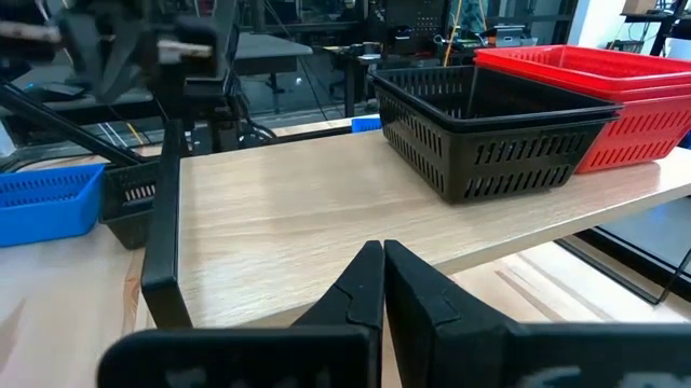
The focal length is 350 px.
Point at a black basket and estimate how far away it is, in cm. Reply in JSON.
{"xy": [486, 129], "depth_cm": 18.4}
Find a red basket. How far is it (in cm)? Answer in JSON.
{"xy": [605, 92], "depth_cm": 21.4}
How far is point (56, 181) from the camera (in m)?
0.516
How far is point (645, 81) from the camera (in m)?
0.214
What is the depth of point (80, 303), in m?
0.361
